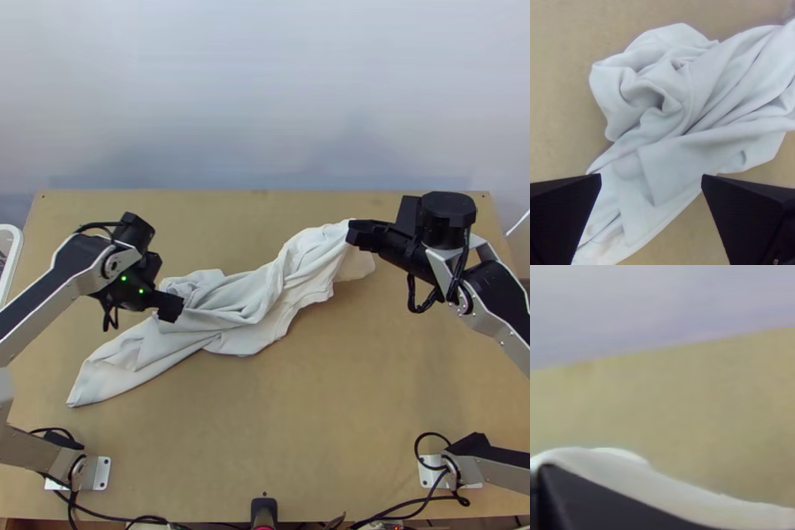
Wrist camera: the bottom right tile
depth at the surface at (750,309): 592 millimetres
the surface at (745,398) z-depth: 421 millimetres
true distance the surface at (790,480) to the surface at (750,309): 315 millimetres
